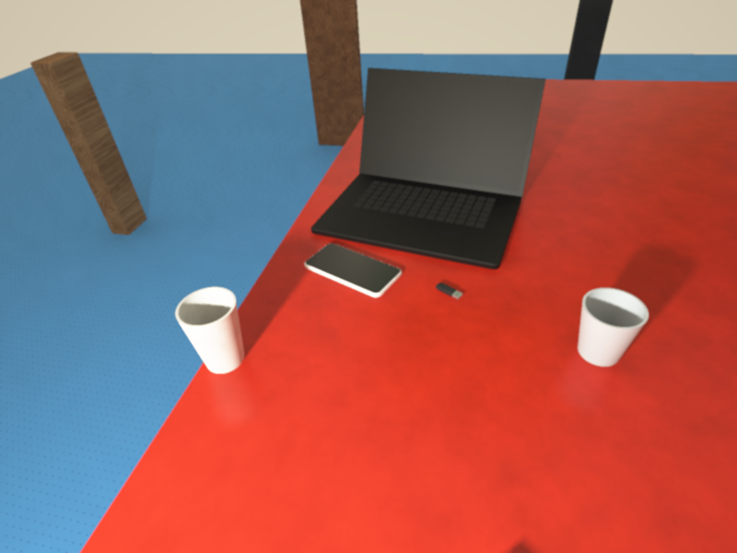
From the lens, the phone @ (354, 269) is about 79 cm away.
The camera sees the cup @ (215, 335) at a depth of 59 cm.
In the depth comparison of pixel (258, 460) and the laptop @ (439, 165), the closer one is pixel (258, 460).
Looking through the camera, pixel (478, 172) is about 96 cm away.
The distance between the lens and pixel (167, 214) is 239 cm.
